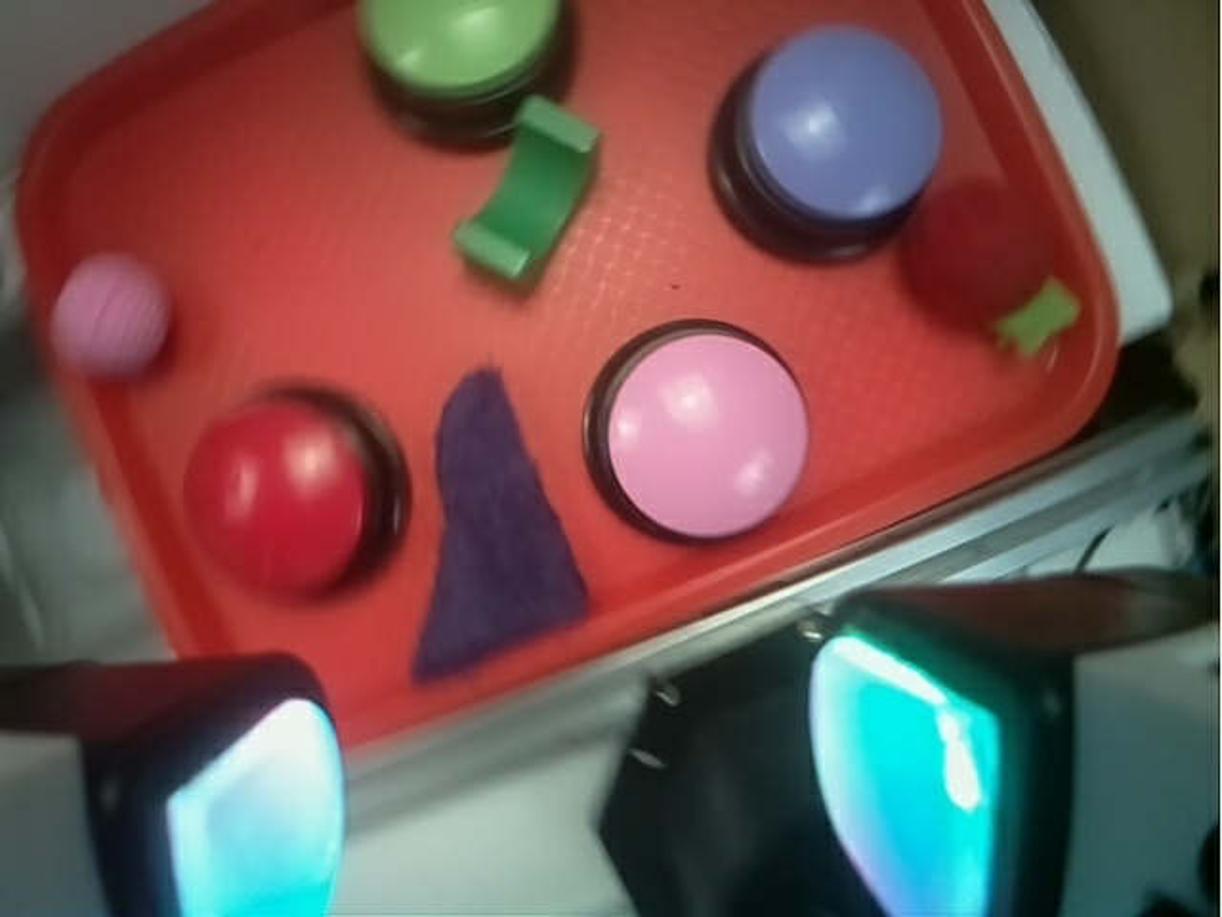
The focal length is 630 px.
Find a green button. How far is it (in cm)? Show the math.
Position in the image: (451, 48)
Edges: (369, 49), (545, 49)
Apparent span = 545 - 369 = 176 px
Physical span ≈ 6.5 cm
Distance from the camera = focal length * physical span / apparent span = 630 * 6.5 / 176 = 23.3 cm
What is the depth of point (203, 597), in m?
0.255
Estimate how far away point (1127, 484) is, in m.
0.245
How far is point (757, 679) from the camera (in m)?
0.240
